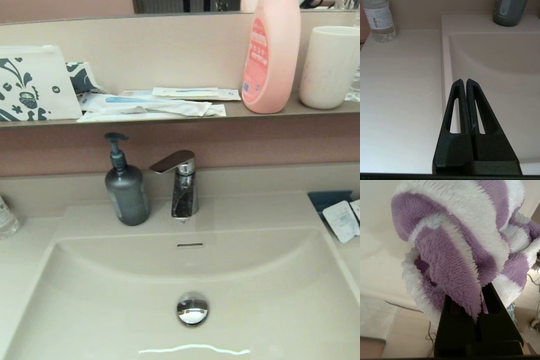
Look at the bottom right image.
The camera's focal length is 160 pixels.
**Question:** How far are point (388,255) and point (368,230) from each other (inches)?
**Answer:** Around 1.9 in, point to point.

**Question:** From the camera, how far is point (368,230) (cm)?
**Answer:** Close to 24.1 cm.

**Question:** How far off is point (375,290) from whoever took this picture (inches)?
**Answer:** Approximately 11.5 in.

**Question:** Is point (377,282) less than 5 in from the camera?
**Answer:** No.

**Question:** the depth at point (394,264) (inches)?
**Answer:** Roughly 10.7 in.

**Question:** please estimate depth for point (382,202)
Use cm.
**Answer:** Looks like 22.6 cm.

